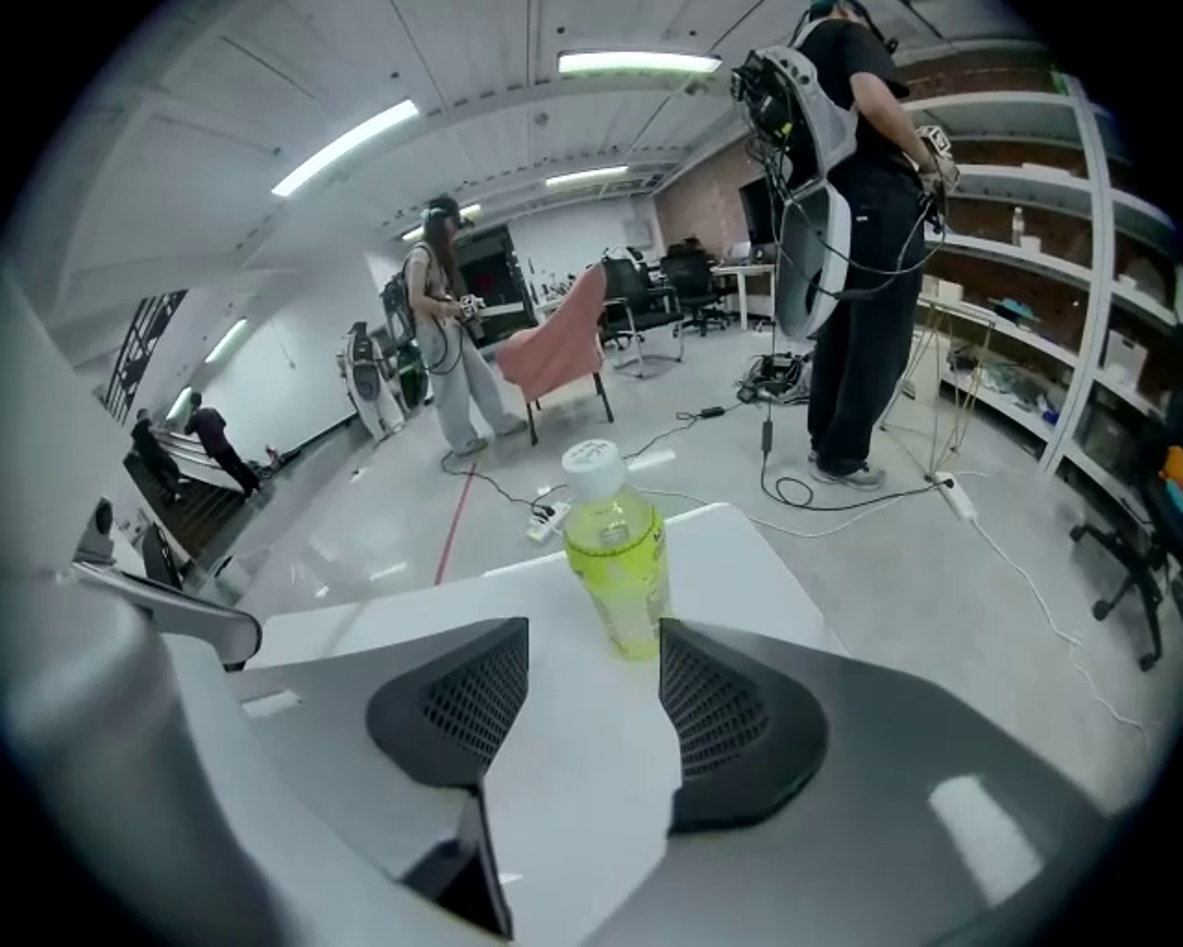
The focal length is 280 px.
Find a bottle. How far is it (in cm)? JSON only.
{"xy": [614, 537], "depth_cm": 14.3}
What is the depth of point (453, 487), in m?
1.510
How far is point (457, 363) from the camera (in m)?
1.501
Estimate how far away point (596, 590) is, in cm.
16.2
